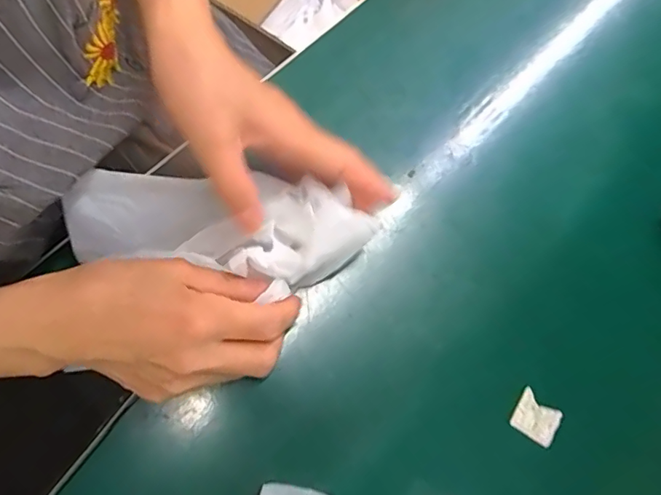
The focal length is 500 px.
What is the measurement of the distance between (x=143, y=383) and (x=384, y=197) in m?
0.17

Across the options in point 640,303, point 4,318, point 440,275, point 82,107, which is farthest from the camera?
point 440,275

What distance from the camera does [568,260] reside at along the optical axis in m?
0.63

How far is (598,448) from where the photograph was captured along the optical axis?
56.9 centimetres

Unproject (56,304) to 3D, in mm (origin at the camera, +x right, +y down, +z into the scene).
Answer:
(-135, 28, 246)

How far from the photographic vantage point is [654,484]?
523 millimetres

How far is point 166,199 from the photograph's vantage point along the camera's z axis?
29.0cm

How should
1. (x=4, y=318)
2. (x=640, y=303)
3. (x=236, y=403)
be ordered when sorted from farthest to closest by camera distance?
(x=236, y=403) > (x=640, y=303) > (x=4, y=318)

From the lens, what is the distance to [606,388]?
0.58 meters

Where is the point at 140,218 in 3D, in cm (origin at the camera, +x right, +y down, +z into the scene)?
(-11.1, -1.7, 29.2)

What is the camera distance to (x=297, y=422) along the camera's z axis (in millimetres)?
675

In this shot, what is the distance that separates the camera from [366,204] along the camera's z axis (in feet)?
0.98

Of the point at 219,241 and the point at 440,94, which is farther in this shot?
the point at 440,94

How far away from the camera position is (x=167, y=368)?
0.25m

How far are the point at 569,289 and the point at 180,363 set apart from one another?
0.53 m

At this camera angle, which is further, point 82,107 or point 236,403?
point 236,403

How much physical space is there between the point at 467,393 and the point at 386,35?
489 mm

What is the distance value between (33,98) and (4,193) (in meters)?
0.05

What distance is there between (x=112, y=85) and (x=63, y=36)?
5.5 cm

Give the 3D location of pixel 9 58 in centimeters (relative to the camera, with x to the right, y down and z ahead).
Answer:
(-14.2, -8.4, 22.2)

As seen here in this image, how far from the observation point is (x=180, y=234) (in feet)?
0.97

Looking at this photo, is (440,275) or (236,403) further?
(440,275)
